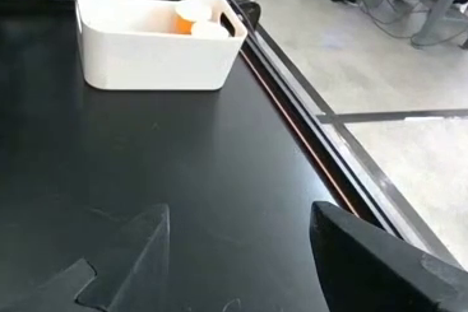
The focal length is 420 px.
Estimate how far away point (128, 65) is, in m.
0.47
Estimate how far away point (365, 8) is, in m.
3.46
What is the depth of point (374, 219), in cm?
42.5
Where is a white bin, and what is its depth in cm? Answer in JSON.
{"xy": [139, 56], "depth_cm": 46.3}
